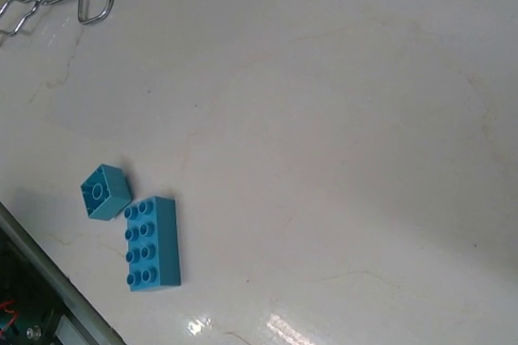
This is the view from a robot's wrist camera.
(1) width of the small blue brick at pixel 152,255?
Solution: ~3.6 cm
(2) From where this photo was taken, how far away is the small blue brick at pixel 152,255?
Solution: ~28.6 cm
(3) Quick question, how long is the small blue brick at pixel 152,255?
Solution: ~6.1 cm
